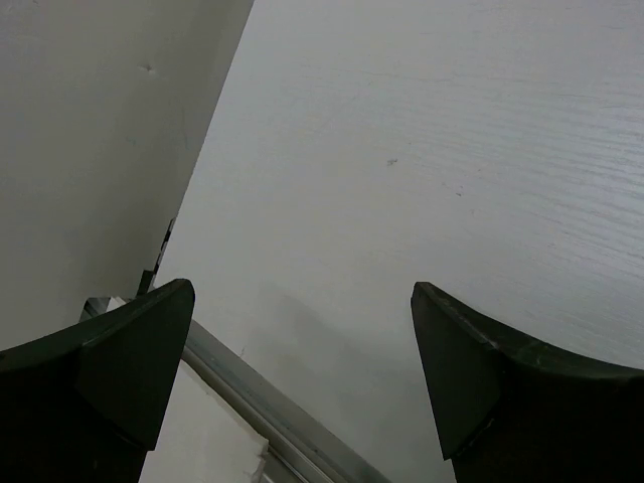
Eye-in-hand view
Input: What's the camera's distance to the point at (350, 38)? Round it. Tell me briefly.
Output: 0.22 metres from the camera.
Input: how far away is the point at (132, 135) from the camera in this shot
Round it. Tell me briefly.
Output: About 0.32 metres.
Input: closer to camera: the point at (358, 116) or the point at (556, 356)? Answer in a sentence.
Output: The nearer one is the point at (556, 356).
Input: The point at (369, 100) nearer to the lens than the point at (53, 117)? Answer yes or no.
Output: Yes.
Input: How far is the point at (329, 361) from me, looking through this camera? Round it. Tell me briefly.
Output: 0.19 metres, roughly.
